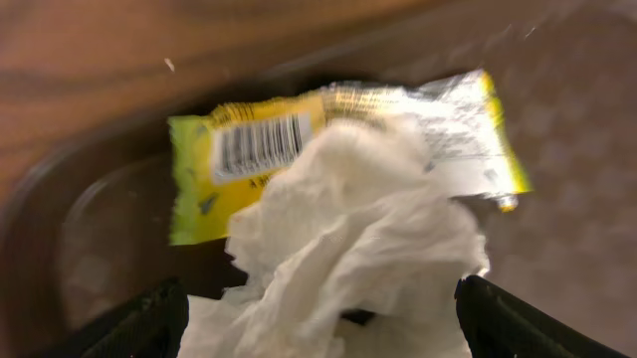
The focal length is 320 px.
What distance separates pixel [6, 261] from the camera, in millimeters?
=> 115
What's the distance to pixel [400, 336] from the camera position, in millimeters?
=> 98
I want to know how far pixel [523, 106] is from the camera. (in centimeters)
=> 13.4
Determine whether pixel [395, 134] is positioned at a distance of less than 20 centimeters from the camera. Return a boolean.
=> True
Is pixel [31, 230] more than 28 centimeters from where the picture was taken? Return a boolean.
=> False
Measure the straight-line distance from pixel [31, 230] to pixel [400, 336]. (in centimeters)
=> 13.8
